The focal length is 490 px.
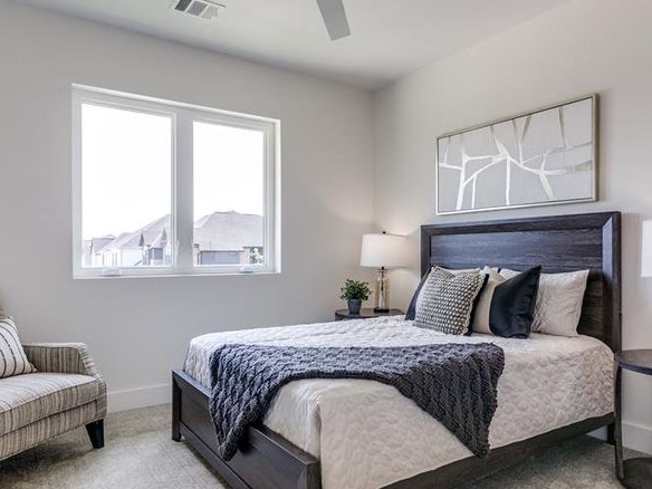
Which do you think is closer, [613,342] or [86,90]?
[613,342]

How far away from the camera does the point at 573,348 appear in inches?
99.0

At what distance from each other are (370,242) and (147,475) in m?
2.51

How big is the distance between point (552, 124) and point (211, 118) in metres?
2.56

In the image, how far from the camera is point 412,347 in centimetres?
233

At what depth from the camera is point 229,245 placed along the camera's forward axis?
4.09 meters

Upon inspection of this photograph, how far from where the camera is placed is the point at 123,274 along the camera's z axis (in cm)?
363

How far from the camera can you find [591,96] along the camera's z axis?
2950 mm

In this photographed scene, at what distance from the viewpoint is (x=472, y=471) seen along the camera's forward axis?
201 centimetres

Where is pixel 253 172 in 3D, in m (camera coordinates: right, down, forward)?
(-0.62, -0.62, 4.27)

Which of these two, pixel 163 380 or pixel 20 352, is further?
pixel 163 380

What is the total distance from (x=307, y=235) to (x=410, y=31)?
5.98 ft

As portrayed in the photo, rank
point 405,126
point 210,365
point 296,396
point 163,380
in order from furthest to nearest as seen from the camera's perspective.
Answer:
1. point 405,126
2. point 163,380
3. point 210,365
4. point 296,396

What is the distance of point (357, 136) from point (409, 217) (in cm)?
97

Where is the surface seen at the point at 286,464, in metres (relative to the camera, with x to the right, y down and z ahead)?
(-0.14, 0.78, 1.70)

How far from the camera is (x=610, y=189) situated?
9.45ft

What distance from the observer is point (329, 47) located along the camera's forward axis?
12.5ft

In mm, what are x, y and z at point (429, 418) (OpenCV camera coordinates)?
(403, 679, 1870)

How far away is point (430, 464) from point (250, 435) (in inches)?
28.3

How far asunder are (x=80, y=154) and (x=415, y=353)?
2.73m

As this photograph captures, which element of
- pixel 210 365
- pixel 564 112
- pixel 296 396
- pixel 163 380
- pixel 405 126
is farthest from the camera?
pixel 405 126

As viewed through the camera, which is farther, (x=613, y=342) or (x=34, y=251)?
(x=34, y=251)

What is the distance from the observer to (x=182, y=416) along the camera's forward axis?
282 cm
